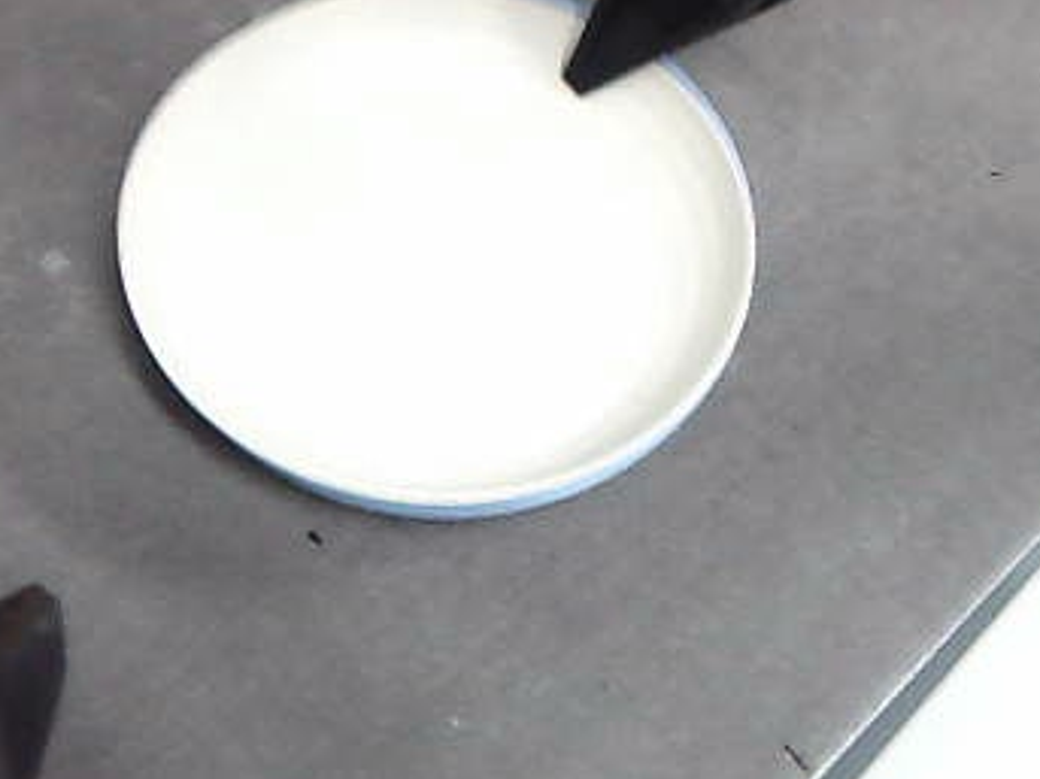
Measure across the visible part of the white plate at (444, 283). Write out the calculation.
Physical size ≈ 21.9 cm
Edges: (119, 250), (753, 250)
Apparent size = 753 − 119 = 634 px
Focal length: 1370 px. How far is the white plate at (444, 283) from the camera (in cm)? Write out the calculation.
Distance = focal length × physical size ÷ apparent size = 1370 × 21.9 ÷ 634 = 47.3 cm
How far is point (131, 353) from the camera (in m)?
0.453
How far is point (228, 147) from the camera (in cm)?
49.1
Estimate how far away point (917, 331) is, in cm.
51.0
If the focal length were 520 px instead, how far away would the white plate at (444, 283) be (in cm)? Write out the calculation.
Distance = focal length × physical size ÷ apparent size = 520 × 21.9 ÷ 634 = 18.0 cm
